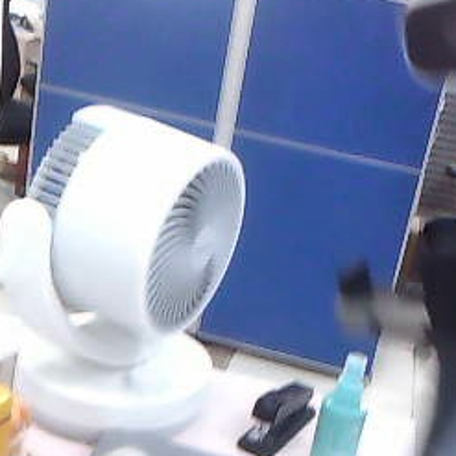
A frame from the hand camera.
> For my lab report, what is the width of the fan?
21.4 cm
